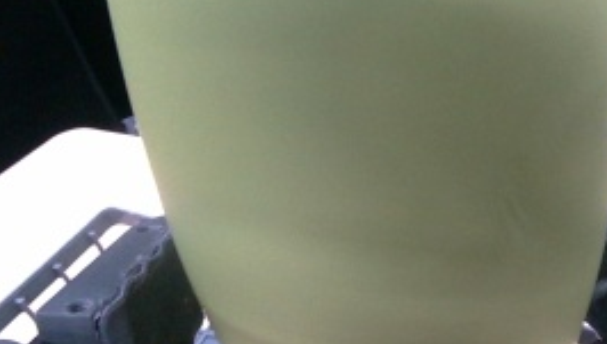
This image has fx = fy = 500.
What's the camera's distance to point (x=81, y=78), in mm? 1232
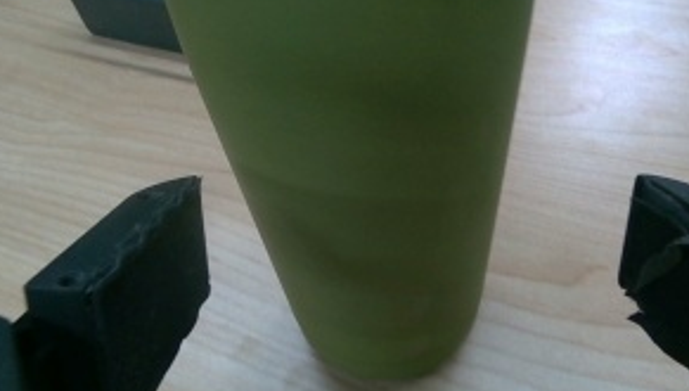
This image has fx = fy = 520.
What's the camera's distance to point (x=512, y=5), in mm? 94
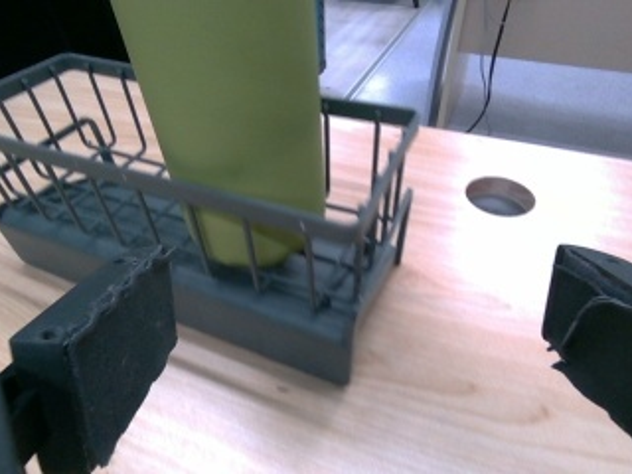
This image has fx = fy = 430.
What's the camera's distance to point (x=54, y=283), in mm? 272
